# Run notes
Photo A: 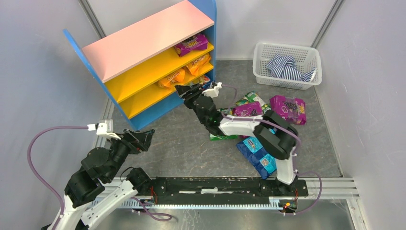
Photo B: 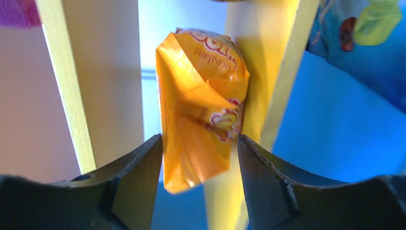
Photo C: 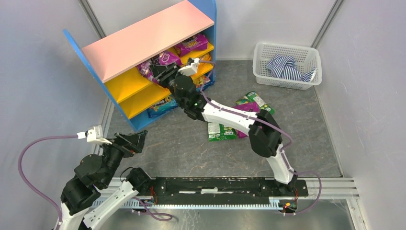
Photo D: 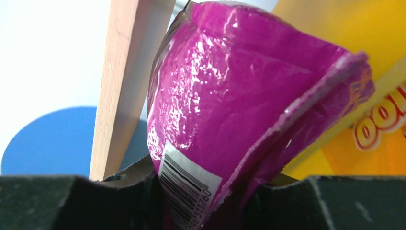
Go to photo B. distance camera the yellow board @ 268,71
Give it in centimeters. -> 14.4 cm.
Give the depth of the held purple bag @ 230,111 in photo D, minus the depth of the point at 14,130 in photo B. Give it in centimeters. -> -17.8 cm.
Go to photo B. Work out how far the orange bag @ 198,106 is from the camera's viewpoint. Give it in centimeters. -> 15.8 cm.
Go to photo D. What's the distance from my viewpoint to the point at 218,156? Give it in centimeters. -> 6.9 cm.
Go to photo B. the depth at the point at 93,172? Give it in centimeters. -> 8.2 cm.
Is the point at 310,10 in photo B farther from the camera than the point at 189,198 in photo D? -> Yes.
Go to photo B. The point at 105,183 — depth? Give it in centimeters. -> 6.4 cm.
